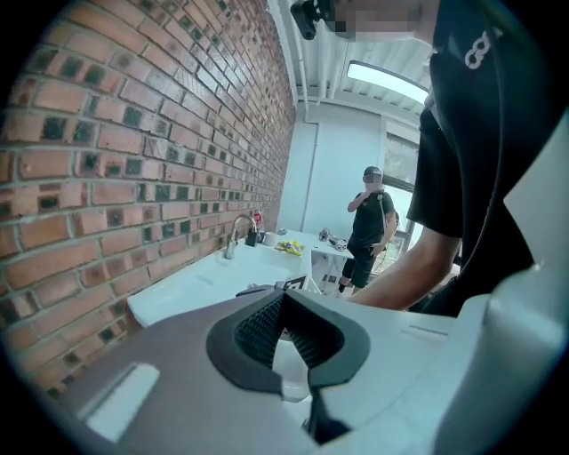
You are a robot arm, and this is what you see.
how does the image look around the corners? dark, with fisheye distortion
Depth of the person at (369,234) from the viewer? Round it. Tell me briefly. Depth: 4 ft.
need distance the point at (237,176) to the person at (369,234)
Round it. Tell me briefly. Around 4 ft, point to point.
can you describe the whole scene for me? it's a wide fisheye view of a room with a brick wall on the left and a white sink and counter along it. a person in a dark shirt is close by on the right, and another in a cap and dark clothes stands further back near a window. a dark gripper with textured pads fills the bottom of the view.
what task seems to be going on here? it's not clear, but someone seems to be using or setting up a gripper near a sink.
